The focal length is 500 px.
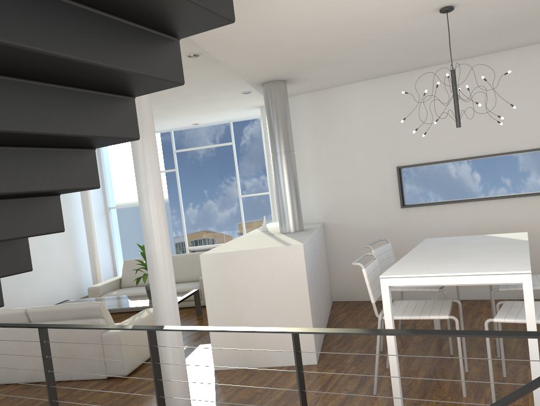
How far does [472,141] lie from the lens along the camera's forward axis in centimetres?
453

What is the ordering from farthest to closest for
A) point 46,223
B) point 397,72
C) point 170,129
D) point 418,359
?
1. point 170,129
2. point 397,72
3. point 418,359
4. point 46,223

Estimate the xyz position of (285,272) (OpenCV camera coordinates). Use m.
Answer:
(0.11, 0.48, 3.45)

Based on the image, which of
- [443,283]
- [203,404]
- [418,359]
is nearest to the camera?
[443,283]

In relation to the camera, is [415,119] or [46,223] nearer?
[46,223]

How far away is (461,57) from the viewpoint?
14.5 ft

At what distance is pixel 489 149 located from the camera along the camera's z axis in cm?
447

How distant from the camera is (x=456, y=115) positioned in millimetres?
3039

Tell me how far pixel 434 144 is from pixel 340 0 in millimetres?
2351

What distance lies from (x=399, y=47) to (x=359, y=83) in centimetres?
115

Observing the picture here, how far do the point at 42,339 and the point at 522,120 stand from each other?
406cm

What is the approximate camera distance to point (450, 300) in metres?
2.98

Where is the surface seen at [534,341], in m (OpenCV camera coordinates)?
(1.21, 0.63, 2.26)

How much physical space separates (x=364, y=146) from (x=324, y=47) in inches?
63.5

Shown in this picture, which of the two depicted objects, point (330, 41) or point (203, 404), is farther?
point (330, 41)

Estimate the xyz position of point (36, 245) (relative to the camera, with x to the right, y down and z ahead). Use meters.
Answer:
(-3.08, 0.56, 6.63)

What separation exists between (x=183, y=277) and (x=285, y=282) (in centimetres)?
312

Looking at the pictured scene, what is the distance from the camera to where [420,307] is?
292cm

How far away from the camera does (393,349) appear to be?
2.56m

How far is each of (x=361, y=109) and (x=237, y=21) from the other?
2391 mm

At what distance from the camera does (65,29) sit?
1.40 m

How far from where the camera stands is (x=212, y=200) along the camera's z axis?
8156mm
